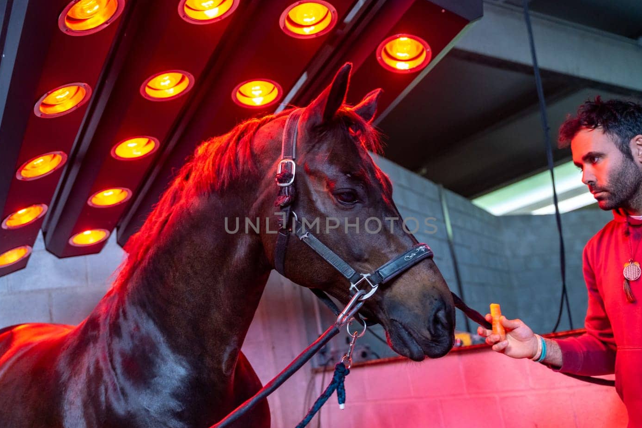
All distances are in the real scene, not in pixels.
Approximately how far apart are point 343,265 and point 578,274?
641 centimetres

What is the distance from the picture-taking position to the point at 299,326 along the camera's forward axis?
2.90 metres

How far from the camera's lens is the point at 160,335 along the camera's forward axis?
126cm

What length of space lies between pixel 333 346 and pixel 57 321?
1.35m

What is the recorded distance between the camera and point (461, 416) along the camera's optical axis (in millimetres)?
1999

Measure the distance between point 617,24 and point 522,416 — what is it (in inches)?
143

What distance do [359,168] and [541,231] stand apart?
6211 mm

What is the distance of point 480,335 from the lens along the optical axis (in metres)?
1.29

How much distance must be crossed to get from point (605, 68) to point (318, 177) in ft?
13.2

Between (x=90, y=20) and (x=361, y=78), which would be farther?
(x=361, y=78)

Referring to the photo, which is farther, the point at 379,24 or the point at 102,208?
the point at 102,208

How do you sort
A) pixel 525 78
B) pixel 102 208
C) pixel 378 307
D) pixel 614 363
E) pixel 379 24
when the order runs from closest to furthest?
1. pixel 378 307
2. pixel 614 363
3. pixel 379 24
4. pixel 102 208
5. pixel 525 78

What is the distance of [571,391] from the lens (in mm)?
1675

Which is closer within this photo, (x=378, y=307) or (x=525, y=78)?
(x=378, y=307)

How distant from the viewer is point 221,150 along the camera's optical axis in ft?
4.38

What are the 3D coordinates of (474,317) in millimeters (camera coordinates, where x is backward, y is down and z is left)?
(-1275, 247, -364)

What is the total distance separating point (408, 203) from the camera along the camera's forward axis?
12.8 ft

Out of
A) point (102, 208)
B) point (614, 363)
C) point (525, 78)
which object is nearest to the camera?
point (614, 363)

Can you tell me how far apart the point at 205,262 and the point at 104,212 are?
1.36 m

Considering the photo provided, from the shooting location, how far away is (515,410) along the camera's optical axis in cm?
182

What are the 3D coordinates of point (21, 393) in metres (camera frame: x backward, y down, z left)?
(-1.50, 0.50, 0.83)

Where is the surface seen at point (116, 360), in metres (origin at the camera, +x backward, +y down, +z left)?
(-1.27, 0.34, 0.48)

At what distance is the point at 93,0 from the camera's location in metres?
1.46
